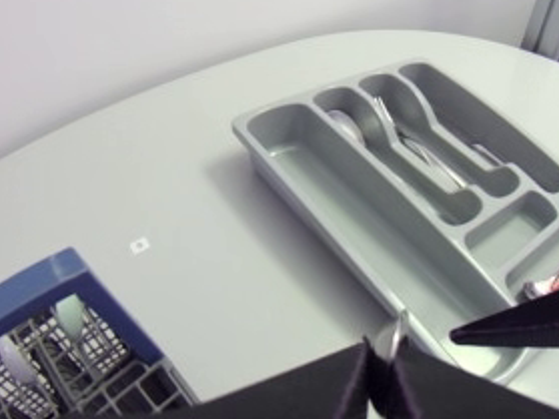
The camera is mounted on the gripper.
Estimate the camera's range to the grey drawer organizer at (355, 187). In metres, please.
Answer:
~0.459 m
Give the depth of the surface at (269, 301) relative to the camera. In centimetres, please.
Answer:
~38.7 cm
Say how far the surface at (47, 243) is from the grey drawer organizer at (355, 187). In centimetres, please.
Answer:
~33.3 cm
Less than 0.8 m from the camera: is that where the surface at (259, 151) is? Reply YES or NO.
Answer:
YES
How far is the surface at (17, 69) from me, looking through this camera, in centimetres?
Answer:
~50.0 cm
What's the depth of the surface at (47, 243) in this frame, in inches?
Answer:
~17.3 in
